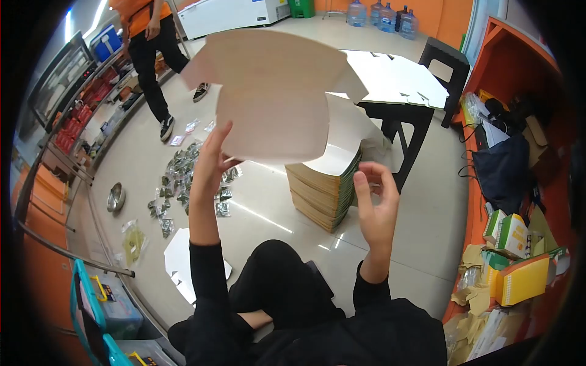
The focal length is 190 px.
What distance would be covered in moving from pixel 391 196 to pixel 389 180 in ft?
0.072

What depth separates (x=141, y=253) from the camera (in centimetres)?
68.7

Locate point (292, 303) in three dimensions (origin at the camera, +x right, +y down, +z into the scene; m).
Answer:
(-0.012, 0.340, 0.466)

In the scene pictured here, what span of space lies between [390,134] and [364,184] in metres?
0.749

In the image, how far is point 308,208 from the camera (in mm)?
620

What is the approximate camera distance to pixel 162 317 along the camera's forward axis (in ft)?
1.674

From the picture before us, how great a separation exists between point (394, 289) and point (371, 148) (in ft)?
1.677

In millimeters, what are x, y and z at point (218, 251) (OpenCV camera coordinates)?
(-152, 128, 326)

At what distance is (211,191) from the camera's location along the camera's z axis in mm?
287

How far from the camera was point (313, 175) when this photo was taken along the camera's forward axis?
1.388 ft

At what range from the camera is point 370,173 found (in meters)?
0.261

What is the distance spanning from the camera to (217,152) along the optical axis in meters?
0.271

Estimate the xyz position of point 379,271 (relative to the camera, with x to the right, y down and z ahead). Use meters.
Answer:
(0.132, 0.136, 0.254)

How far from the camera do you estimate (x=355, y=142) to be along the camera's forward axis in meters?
0.409

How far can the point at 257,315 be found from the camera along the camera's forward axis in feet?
1.600

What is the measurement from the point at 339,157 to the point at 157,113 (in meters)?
1.378
